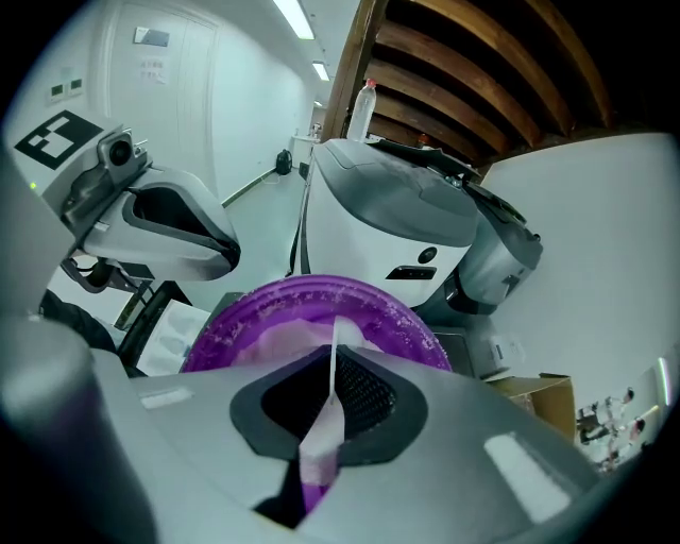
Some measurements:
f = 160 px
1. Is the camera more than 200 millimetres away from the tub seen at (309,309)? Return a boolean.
false
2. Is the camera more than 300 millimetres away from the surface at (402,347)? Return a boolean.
false
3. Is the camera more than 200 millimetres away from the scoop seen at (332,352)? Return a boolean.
false
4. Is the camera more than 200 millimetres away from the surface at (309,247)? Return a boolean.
true
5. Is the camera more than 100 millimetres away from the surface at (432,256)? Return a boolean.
true
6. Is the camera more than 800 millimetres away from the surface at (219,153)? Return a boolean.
true
